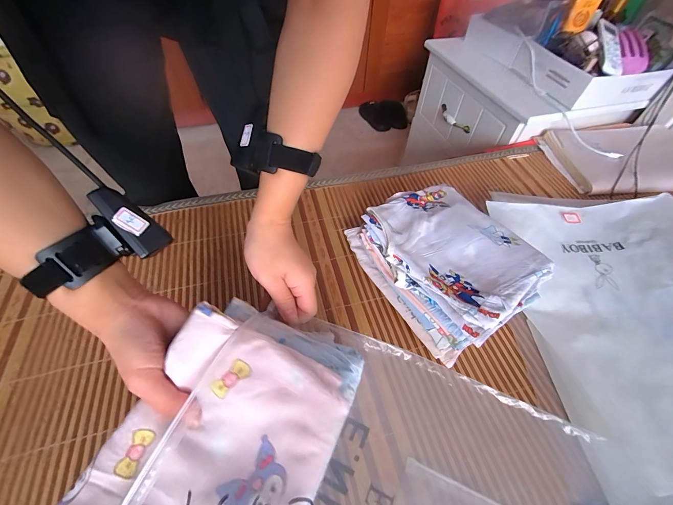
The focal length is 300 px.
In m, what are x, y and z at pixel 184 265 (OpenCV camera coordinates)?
(-0.219, 0.019, 0.428)

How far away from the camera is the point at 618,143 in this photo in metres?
0.607

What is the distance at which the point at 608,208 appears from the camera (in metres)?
0.493

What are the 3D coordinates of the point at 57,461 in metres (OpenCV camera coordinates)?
(-0.270, 0.201, 0.286)

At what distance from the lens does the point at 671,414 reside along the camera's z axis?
1.020 feet

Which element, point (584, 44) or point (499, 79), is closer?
point (584, 44)

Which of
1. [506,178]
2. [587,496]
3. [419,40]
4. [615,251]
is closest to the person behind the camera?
[587,496]

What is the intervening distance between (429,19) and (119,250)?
153.4cm

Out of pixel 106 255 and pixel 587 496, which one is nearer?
pixel 106 255

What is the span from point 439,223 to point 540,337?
0.185 m

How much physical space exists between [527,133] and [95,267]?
0.822 metres

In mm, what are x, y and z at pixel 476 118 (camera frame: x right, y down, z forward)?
(353, -339, 749)

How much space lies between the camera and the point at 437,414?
12.83 inches

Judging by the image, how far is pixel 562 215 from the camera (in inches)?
19.26

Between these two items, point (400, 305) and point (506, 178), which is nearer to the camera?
point (400, 305)

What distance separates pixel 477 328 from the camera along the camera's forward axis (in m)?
0.315

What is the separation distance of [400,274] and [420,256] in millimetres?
39

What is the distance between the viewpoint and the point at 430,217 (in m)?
0.404

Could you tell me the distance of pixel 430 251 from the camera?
0.382 metres

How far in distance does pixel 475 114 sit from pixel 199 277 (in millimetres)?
744

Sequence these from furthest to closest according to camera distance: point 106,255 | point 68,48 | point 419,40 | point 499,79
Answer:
point 419,40, point 499,79, point 68,48, point 106,255

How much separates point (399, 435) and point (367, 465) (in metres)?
0.044

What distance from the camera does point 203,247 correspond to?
1.474ft
